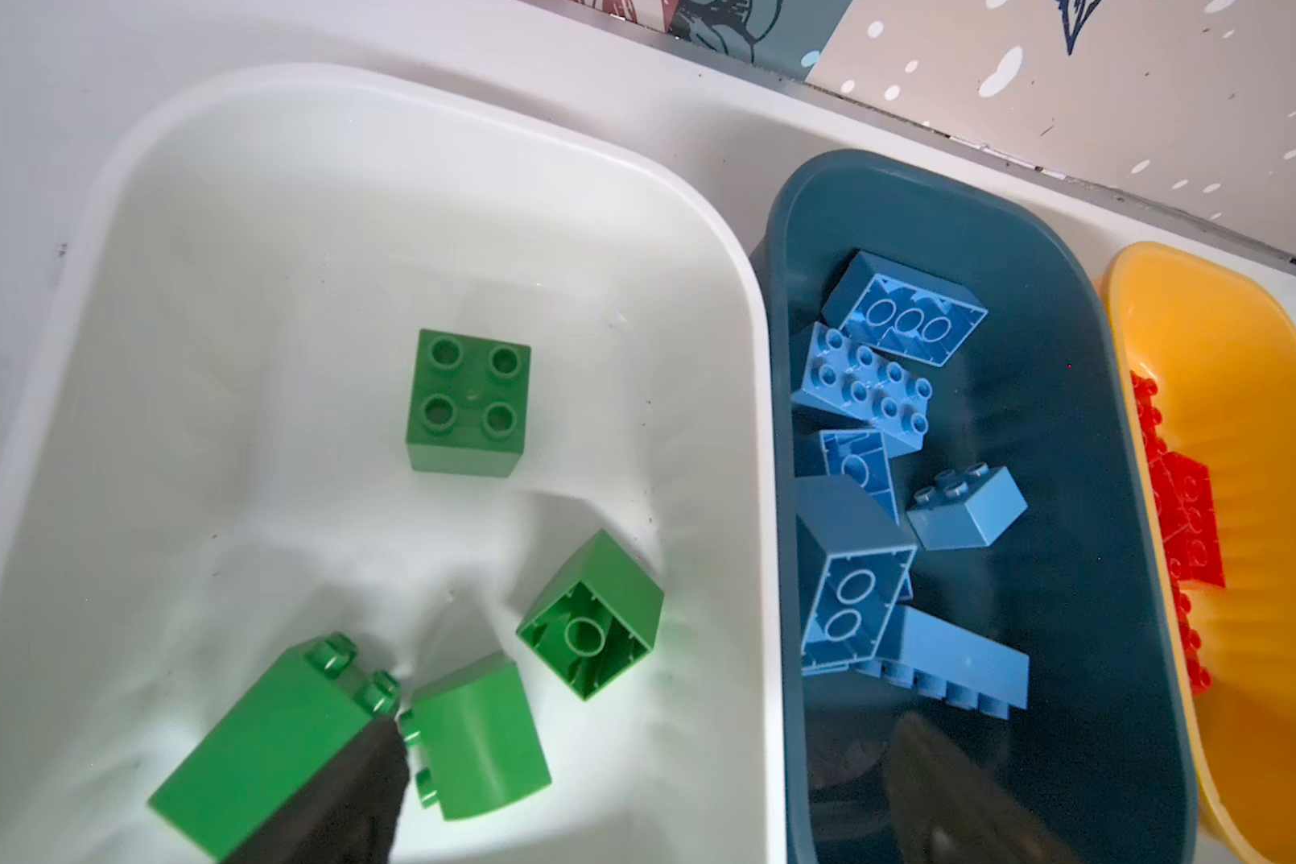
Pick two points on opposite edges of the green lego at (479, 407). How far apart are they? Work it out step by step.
Physical span ≈ 3.1 cm
Edge pixels: (411, 398), (525, 413)
Span in the image = sqrt((525 - 411)^2 + (413 - 398)^2) = 115 px
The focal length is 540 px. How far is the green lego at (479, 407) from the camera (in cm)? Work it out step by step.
Distance from the camera = focal length * physical span / span in the image = 540 * 3.1 / 115 = 14.6 cm
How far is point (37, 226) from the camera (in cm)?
16.3
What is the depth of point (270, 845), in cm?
6.6
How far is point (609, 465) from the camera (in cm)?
20.4
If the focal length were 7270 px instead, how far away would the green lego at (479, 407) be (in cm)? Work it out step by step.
Distance from the camera = focal length * physical span / span in the image = 7270 * 3.1 / 115 = 196.0 cm
